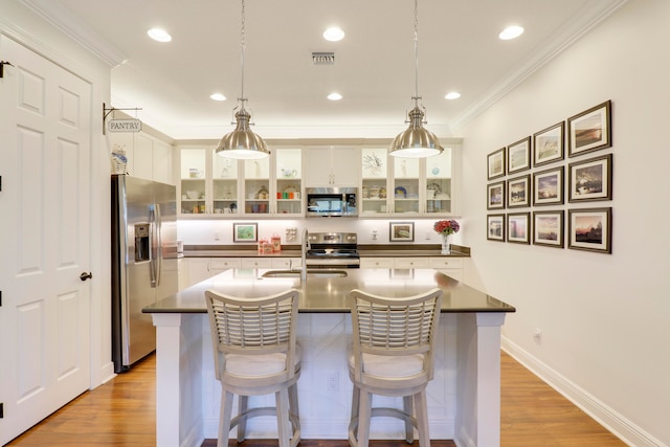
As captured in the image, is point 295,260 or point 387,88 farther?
point 295,260

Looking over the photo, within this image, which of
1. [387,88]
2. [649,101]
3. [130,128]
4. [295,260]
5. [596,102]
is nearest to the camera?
[649,101]

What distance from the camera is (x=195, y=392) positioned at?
2031 millimetres

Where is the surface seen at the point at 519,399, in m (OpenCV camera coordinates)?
(1.39, 1.33, 2.57)

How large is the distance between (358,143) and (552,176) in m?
2.60

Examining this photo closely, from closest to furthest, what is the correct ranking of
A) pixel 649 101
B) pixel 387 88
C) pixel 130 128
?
pixel 649 101 < pixel 130 128 < pixel 387 88

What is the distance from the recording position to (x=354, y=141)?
477cm

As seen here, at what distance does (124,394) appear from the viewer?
2.67 meters

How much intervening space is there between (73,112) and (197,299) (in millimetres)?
1860

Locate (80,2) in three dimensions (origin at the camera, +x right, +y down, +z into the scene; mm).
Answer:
(-1705, -1478, 2283)

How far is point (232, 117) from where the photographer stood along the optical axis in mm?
4625

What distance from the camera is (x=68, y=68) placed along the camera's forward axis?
2494mm

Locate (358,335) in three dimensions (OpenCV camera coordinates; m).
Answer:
(0.11, 0.53, 1.61)

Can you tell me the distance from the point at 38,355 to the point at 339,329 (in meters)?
2.00

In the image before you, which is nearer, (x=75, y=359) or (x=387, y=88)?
(x=75, y=359)

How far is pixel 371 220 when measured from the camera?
515cm

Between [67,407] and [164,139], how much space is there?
10.4 ft

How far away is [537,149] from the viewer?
298 cm

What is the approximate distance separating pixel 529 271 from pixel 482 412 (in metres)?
1.76

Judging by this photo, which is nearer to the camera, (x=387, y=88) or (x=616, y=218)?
(x=616, y=218)

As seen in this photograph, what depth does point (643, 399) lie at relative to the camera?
197cm

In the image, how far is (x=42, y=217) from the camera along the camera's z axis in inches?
90.1

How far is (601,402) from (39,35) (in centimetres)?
447
